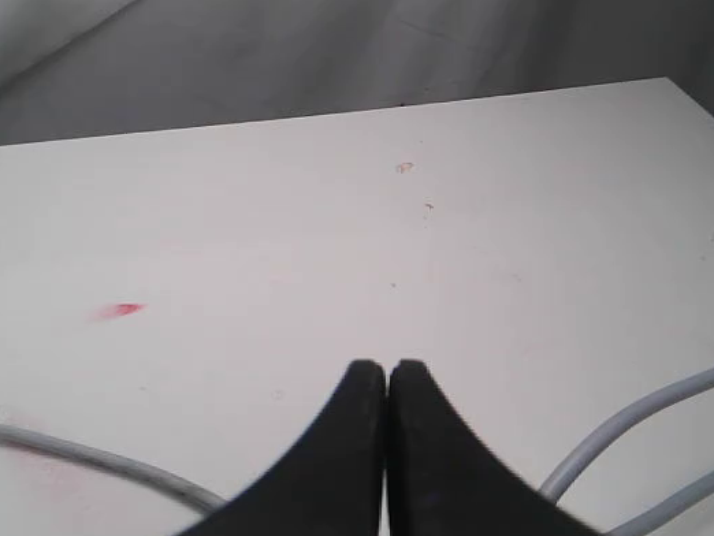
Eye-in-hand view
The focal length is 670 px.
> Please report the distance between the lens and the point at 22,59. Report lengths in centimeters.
About 88.2 centimeters.
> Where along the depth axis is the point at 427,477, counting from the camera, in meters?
0.078 meters or so.
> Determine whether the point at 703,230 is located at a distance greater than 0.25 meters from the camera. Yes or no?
yes
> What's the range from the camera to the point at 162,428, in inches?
Looks like 14.1 inches.
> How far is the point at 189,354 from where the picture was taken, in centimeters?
Close to 40.3 centimeters.
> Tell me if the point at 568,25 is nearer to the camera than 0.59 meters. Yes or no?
no
